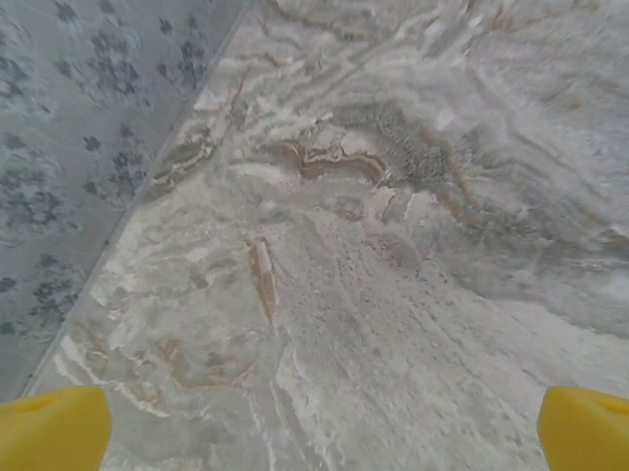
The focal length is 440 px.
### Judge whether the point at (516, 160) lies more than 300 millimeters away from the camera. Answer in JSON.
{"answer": false}

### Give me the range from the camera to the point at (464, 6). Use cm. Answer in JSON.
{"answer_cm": 28.5}

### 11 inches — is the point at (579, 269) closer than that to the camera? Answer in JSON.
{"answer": true}

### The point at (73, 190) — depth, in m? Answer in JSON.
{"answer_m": 0.323}

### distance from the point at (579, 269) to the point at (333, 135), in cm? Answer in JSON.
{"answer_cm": 15.5}

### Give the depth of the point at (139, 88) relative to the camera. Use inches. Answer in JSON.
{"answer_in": 13.8}

